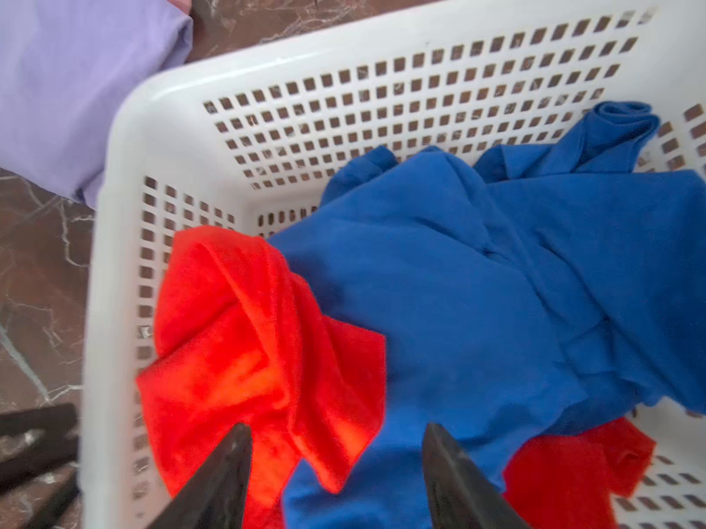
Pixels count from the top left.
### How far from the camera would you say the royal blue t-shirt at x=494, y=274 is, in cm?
16.7

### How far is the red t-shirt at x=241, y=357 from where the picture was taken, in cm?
12.6

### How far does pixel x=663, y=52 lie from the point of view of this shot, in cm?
16.9

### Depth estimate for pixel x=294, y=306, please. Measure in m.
0.126

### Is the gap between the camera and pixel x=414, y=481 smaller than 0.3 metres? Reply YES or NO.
YES

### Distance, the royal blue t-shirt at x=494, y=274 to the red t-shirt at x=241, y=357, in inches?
5.4

